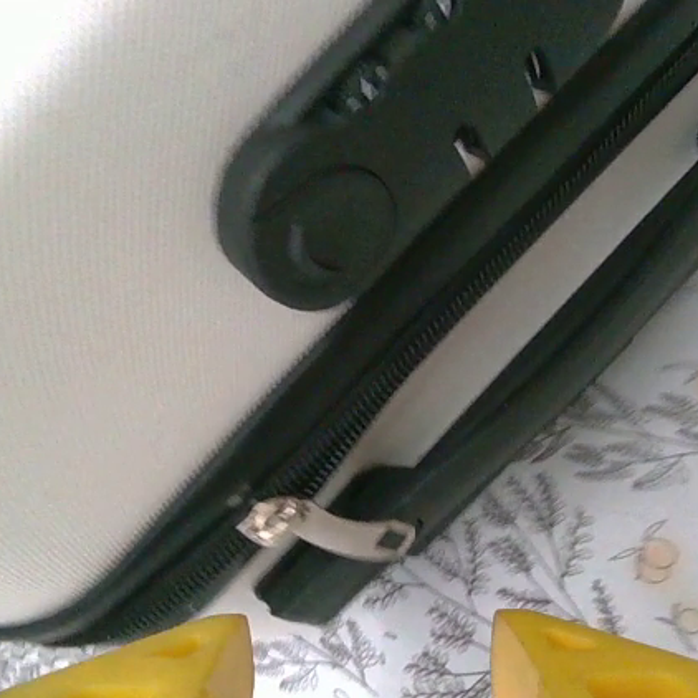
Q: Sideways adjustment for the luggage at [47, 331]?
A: Left: 4.9 centimeters.
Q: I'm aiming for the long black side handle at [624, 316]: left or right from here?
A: Right.
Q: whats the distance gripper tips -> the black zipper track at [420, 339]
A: ~5.8 centimeters.
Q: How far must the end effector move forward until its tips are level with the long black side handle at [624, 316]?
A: ~8.3 centimeters.
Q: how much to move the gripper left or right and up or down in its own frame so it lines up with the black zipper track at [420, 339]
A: Right: 1.0 centimeters / up: 2.8 centimeters.
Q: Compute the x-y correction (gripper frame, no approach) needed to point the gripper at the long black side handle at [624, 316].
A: Right: 6.4 centimeters / up: 2.2 centimeters.
